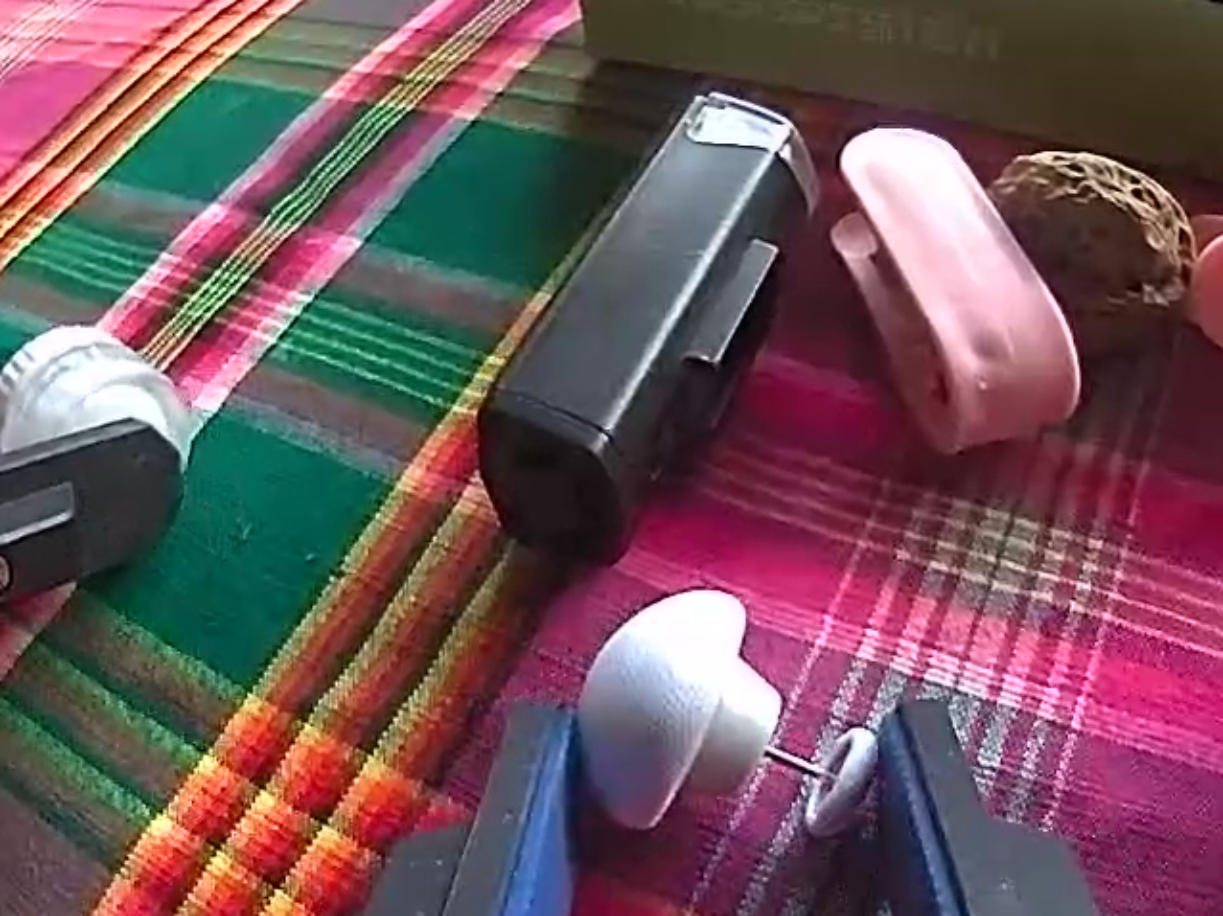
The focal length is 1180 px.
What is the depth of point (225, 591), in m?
0.150
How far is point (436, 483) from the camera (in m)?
0.159
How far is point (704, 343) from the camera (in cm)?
14.3
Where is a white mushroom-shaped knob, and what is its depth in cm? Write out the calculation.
Location: (669, 708)
Edge pixels: (723, 795), (730, 595)
Size in pixels = √((730 - 723)² + (795 - 595)²) = 200 px
Real size ≈ 2.0 cm
Depth = focal length · real size / size in pixels = 1180 · 2.0 / 200 = 11.8 cm
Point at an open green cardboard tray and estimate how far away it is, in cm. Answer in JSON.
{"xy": [1130, 18], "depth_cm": 17.0}
